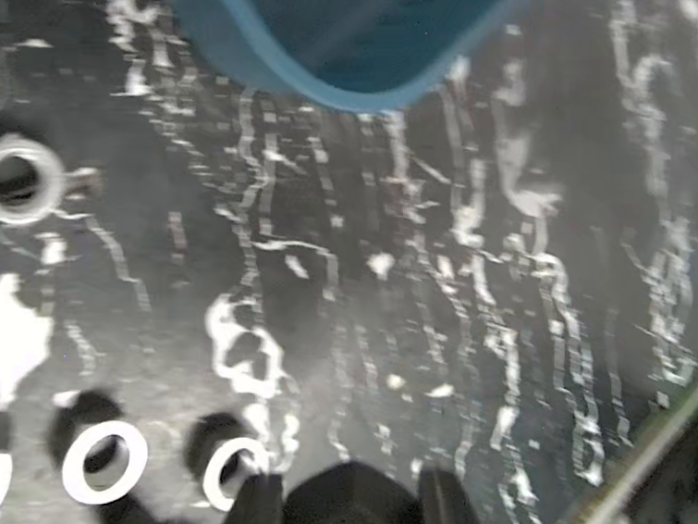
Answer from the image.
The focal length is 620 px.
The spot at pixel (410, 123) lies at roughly 276 mm from the camera.
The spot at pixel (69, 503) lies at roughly 214 mm from the camera.
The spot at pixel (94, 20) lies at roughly 193 mm from the camera.
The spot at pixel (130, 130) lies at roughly 205 mm from the camera.
